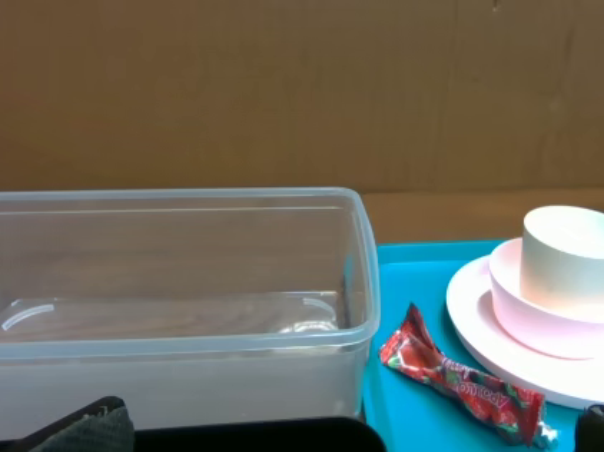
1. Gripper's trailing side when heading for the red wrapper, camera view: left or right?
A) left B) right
A
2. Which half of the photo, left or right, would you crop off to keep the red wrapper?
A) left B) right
A
